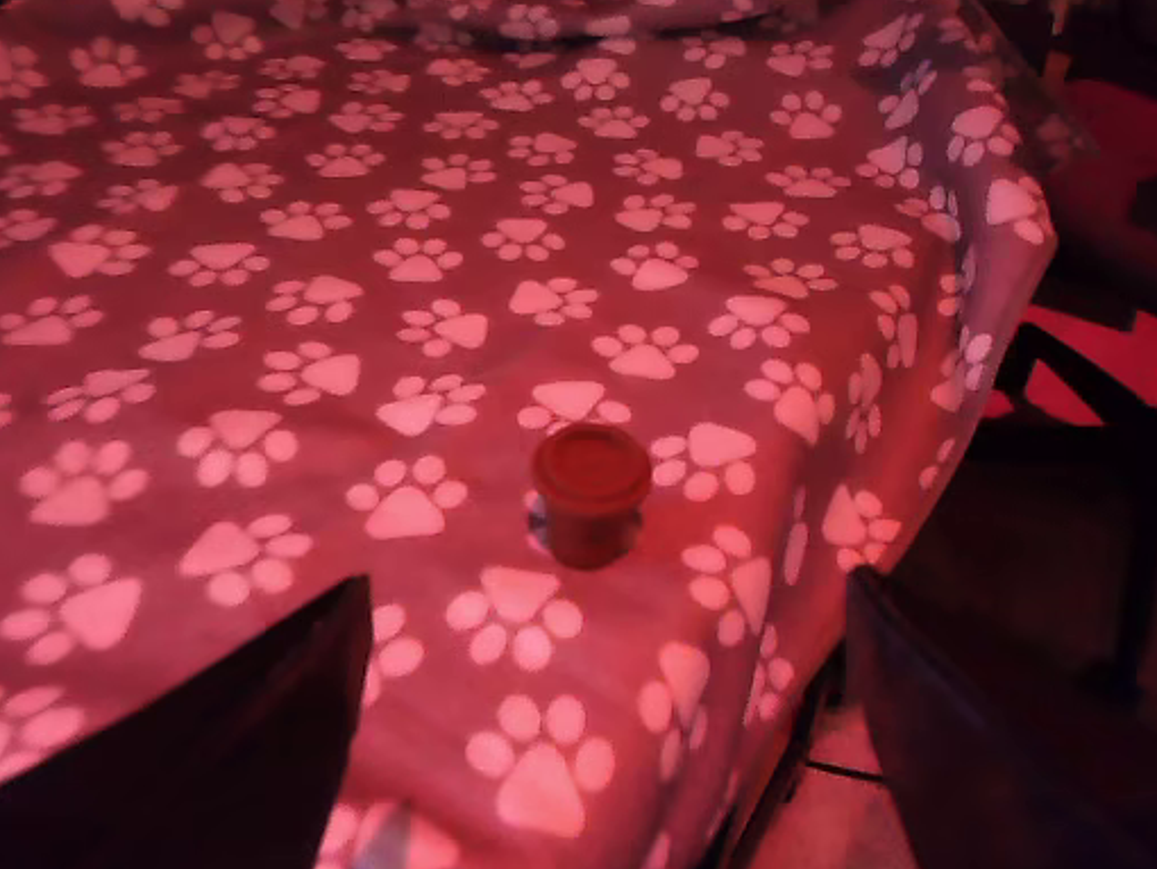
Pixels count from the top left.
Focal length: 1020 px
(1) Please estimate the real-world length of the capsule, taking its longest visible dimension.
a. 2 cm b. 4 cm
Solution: b
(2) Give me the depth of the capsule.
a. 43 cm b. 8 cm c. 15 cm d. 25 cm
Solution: d
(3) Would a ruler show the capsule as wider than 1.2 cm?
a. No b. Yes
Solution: b
